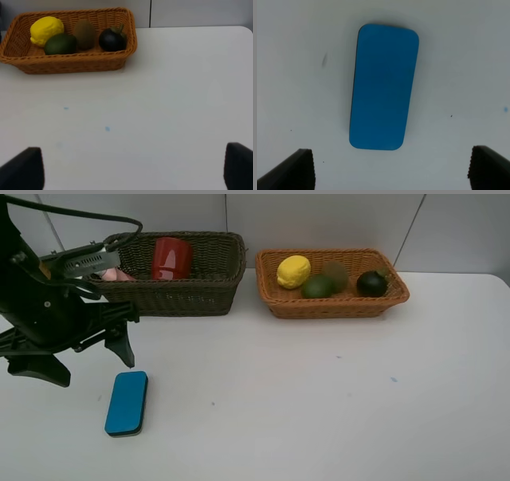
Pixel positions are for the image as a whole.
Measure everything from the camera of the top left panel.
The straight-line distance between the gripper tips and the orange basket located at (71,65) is 44.6 cm.
